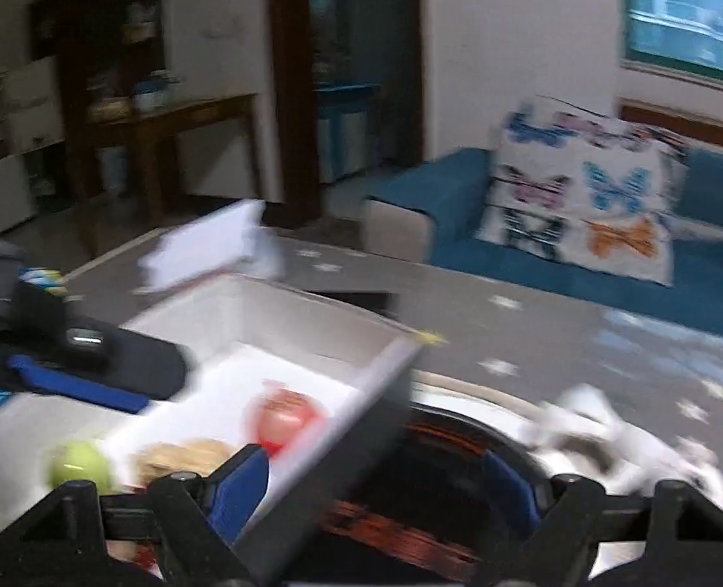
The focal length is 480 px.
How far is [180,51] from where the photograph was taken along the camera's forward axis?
99.58 inches

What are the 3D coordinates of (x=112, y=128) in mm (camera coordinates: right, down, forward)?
(-1163, -794, 1949)

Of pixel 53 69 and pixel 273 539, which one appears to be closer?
pixel 273 539

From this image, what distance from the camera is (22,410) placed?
265 mm

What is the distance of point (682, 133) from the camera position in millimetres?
1588

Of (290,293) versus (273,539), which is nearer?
(273,539)

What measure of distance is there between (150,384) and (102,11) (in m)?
4.05

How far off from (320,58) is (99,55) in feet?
5.96

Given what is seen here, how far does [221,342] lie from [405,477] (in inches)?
8.23

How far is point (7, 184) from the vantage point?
10.716ft

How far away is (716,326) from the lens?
1.00 m

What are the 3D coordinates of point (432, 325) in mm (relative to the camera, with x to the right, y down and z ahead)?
(67, 30, 452)

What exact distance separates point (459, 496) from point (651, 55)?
8.173 ft

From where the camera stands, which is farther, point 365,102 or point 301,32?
point 365,102

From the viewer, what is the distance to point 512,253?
1385mm

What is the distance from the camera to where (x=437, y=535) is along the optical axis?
25.4 cm

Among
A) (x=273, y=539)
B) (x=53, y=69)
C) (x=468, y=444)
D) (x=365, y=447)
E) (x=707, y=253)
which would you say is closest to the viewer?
(x=273, y=539)

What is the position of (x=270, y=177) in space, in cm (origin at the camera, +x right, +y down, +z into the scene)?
(-50.1, -64.6, 259.0)

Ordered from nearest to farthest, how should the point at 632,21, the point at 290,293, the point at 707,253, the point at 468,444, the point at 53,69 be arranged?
the point at 468,444 < the point at 290,293 < the point at 707,253 < the point at 632,21 < the point at 53,69

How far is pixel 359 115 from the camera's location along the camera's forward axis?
332.9 centimetres

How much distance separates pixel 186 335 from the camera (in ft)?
1.26

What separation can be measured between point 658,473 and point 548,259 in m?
1.20

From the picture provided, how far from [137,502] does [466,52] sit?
2044mm
